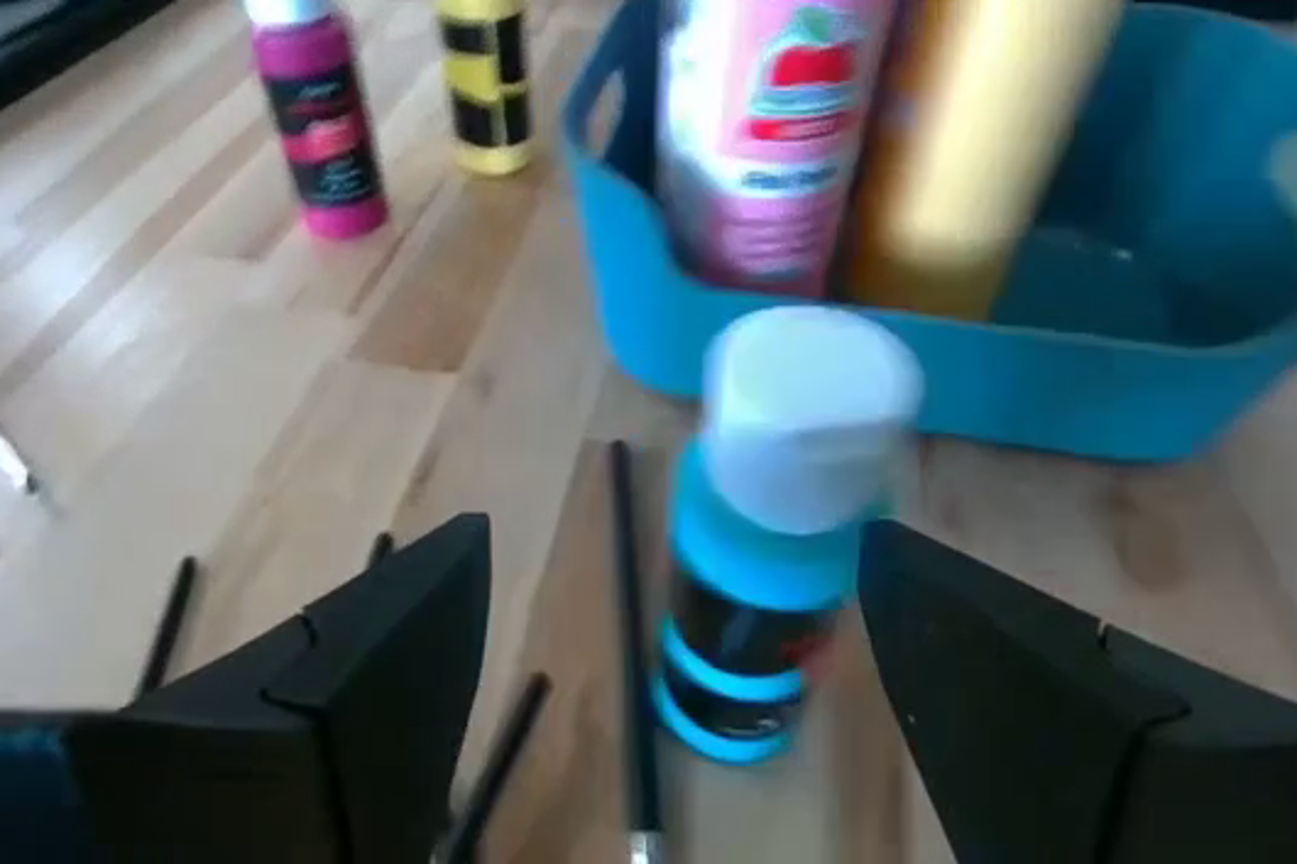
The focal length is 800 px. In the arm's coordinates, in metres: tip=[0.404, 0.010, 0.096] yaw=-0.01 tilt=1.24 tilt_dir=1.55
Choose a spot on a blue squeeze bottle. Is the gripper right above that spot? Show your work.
Blue squeeze bottle: at (747, 593)
Going straight down, the gripper lands at: (652, 818)
Gap right in the image ≈ 0.012 m
Gap up in the image ≈ 0.006 m
Image right, in the arm's axes = (cos(yaw), sin(yaw)) = (cos(-0.01), sin(-0.01)) = (1.000, -0.010)
Image up, in the arm's axes = (-sin(yaw), cos(yaw)) = (0.010, 1.000)
Move = gap right × image right + gap up × image up = 0.012 × (1.000, -0.010) + 0.006 × (0.010, 1.000) = (0.012, 0.006) m
Goal = tip + move = (0.404, 0.010) + (0.012, 0.006) = (0.416, 0.016) m
Length of the move = √(0.012² + 0.006²) = 0.013 m
Lined up (within 0.02 m)? 0.013 < 0.02, so yes
